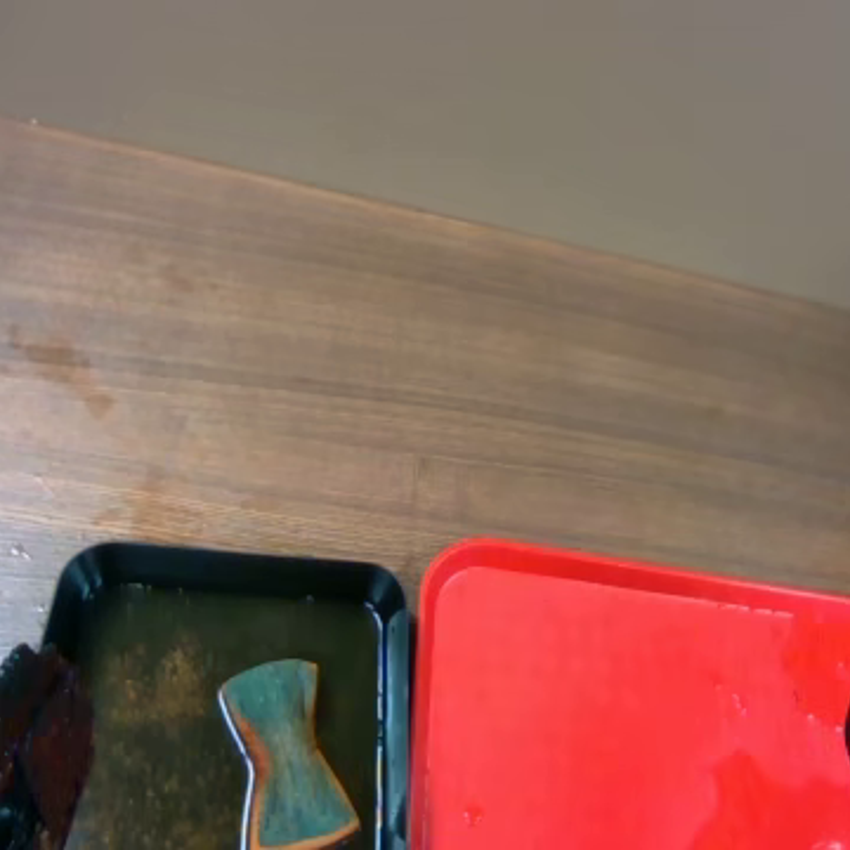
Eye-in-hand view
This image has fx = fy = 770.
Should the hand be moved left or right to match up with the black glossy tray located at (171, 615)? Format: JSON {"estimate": "left"}
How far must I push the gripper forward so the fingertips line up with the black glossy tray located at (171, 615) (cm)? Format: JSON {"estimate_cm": 27.2}
